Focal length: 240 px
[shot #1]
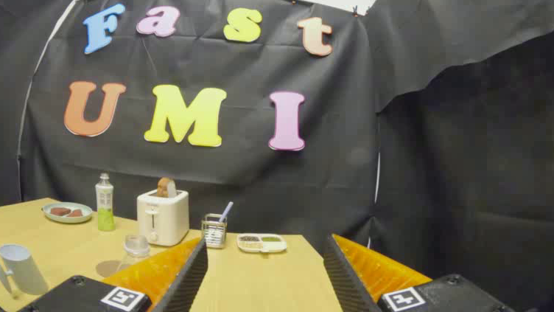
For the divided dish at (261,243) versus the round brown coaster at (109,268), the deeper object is the divided dish.
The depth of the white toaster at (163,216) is 61.0cm.
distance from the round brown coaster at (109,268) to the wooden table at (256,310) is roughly 35.5cm
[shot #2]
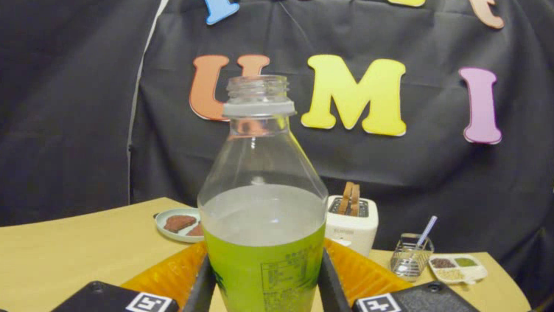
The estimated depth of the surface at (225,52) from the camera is 84.6cm.
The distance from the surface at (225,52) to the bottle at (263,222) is 92.8cm.
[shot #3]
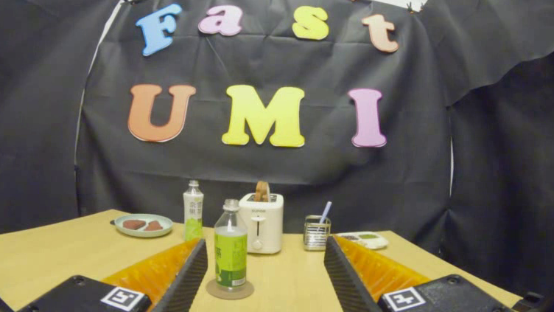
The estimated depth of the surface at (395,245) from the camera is 65.2cm.
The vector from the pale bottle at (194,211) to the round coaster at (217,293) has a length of 32.0cm.
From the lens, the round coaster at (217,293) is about 38.3cm away.
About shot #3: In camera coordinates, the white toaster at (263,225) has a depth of 61.3cm.
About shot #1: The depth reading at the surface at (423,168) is 73.3cm.
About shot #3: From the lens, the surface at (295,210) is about 94.6cm away.
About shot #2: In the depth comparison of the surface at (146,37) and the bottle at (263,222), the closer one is the bottle at (263,222).
